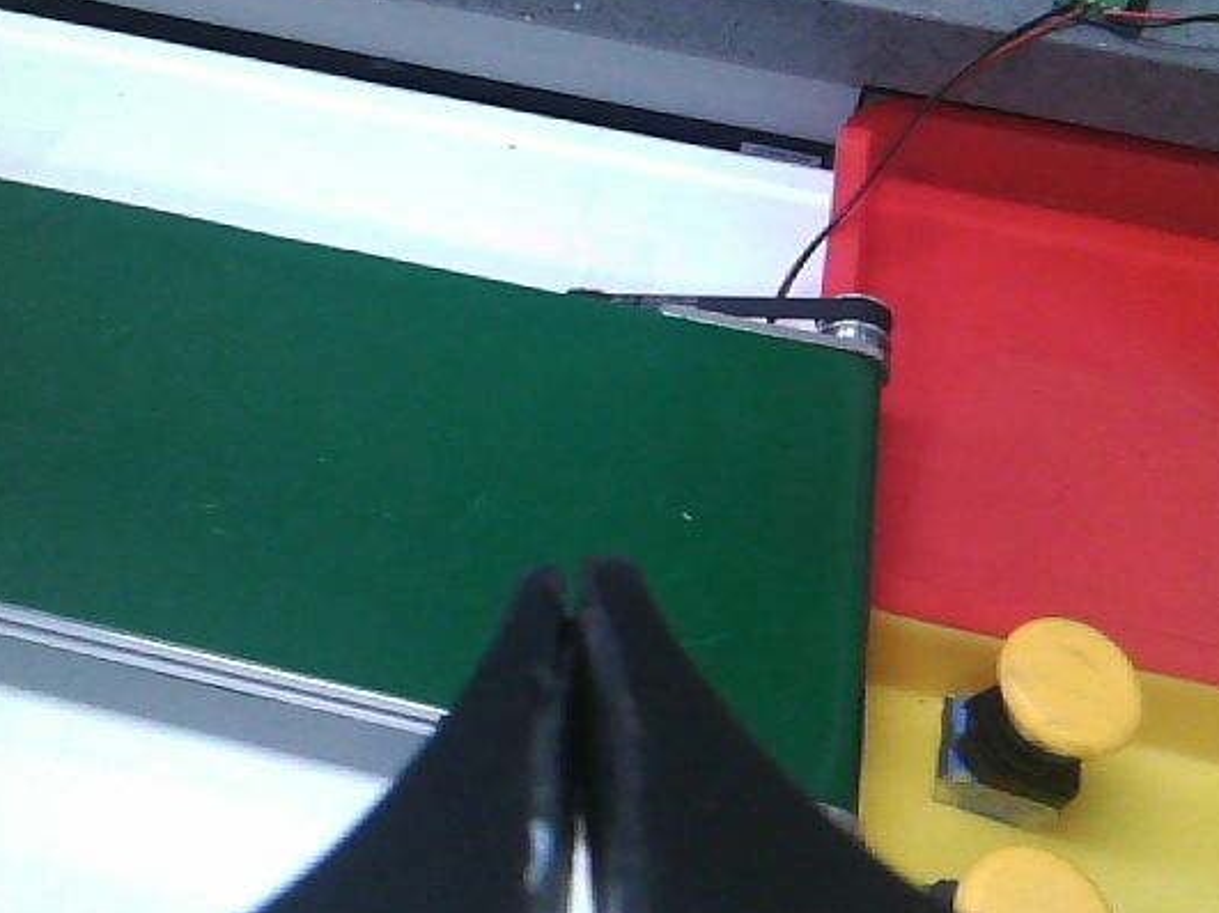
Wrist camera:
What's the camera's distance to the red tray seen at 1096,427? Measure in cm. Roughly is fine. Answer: 45 centimetres.
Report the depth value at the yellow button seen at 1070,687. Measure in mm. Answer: It's roughly 306 millimetres from the lens.
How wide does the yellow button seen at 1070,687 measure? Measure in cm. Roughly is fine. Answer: About 4 centimetres.
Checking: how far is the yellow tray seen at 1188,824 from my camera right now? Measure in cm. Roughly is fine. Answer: That's 36 centimetres.
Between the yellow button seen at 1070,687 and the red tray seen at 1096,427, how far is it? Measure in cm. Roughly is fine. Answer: I get 17 centimetres.
